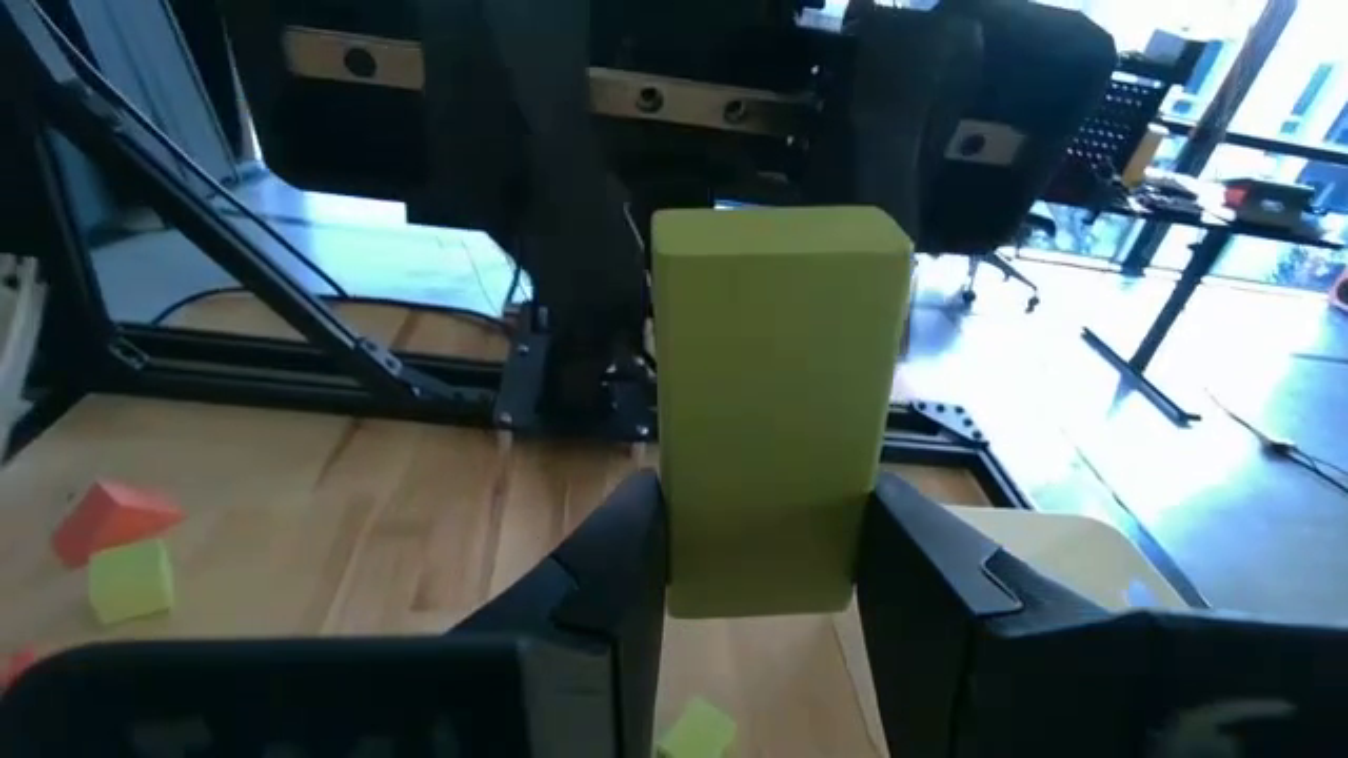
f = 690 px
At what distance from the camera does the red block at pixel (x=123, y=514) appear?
about 0.394 m
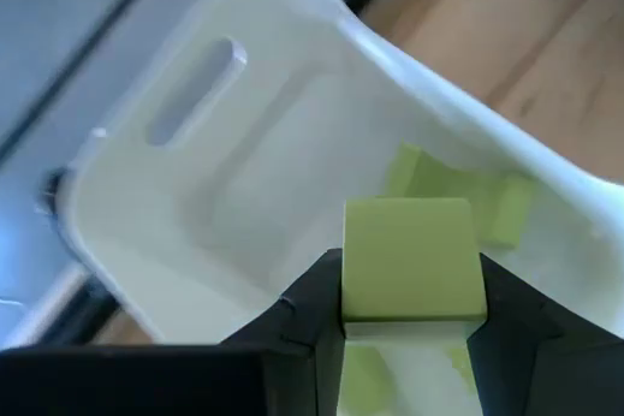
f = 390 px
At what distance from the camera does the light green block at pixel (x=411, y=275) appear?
about 0.084 m
